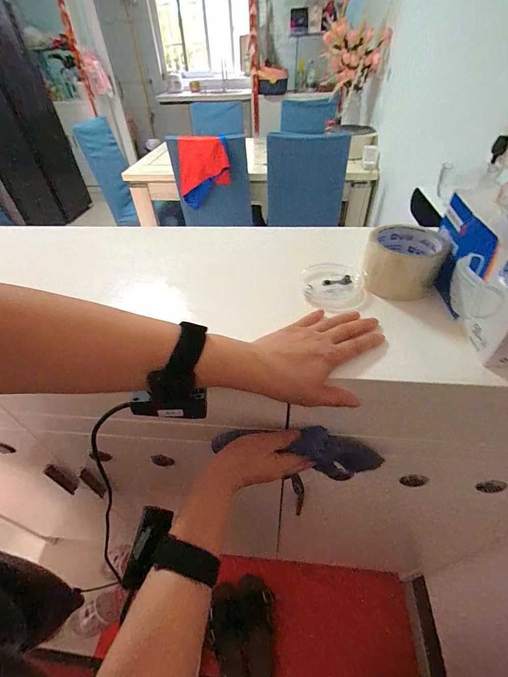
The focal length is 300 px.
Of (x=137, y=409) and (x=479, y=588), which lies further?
(x=479, y=588)

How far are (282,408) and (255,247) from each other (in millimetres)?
327

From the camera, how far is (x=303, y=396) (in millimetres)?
290

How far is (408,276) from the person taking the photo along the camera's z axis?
14.42 inches

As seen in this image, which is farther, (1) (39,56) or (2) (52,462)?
(1) (39,56)

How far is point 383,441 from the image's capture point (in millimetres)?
389

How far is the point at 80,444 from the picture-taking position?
46.5 cm

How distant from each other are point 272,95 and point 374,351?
7.309ft

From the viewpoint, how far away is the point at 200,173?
1.255 meters

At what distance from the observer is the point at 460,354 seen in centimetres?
31.5

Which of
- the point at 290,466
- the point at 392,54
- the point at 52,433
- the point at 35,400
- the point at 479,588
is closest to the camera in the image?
the point at 290,466

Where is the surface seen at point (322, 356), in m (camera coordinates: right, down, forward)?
(0.065, 0.017, 0.289)

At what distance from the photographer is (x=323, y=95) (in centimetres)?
158.9

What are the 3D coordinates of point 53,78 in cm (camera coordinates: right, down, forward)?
(-117.3, -152.6, 178.4)

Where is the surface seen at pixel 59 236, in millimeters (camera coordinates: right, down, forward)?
(-355, -186, 557)

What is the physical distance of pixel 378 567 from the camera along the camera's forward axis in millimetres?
860

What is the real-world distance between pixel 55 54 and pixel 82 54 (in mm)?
178

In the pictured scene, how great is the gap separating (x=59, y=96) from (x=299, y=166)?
5.808ft

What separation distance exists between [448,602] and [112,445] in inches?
37.22

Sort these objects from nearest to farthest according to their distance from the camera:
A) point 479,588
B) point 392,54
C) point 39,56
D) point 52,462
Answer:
point 52,462, point 479,588, point 392,54, point 39,56

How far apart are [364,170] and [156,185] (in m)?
0.972

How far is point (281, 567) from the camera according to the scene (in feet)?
3.419
